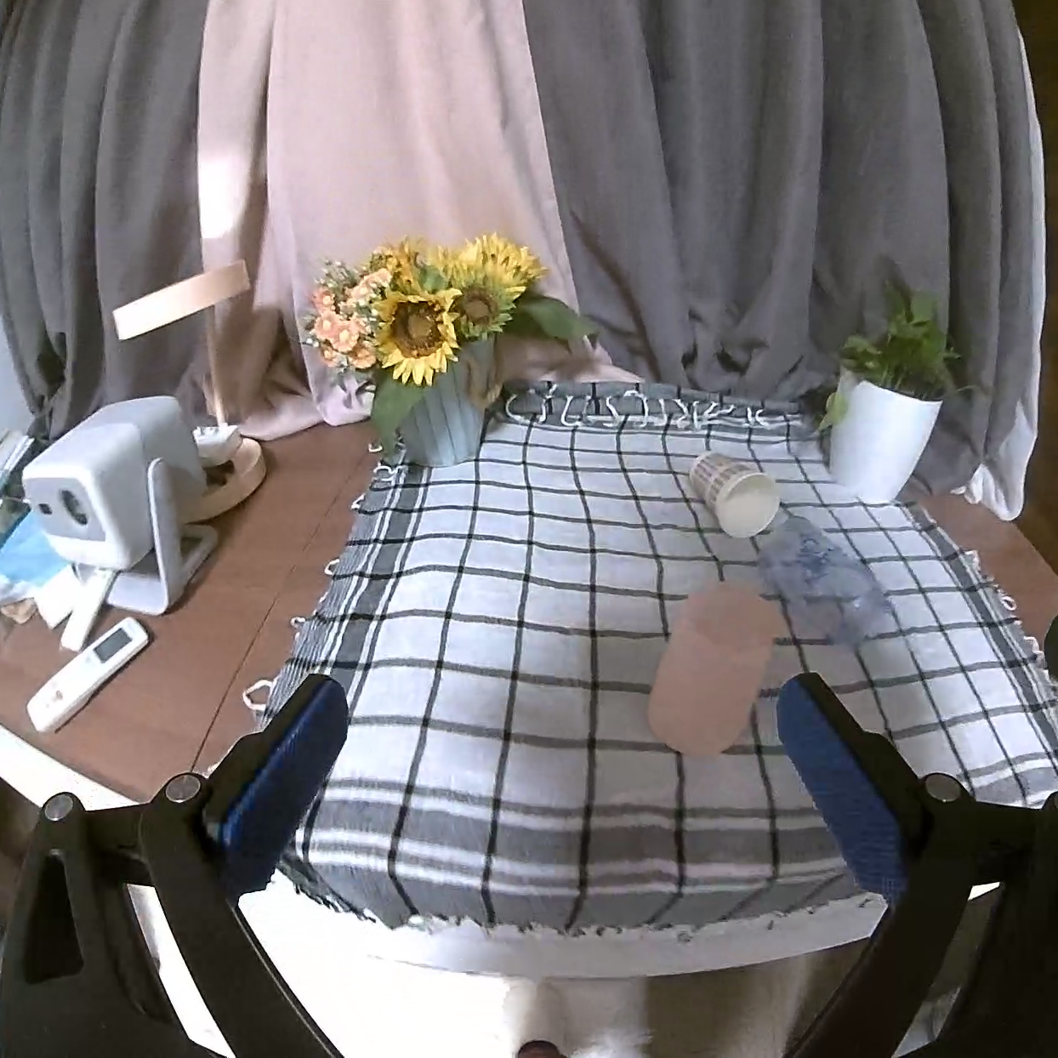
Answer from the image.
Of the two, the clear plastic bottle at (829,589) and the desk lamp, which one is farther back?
The desk lamp is further.
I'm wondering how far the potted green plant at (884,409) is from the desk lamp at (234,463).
roughly 31.3 in
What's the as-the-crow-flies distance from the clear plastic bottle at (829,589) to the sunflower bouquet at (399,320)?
17.6 in or so.
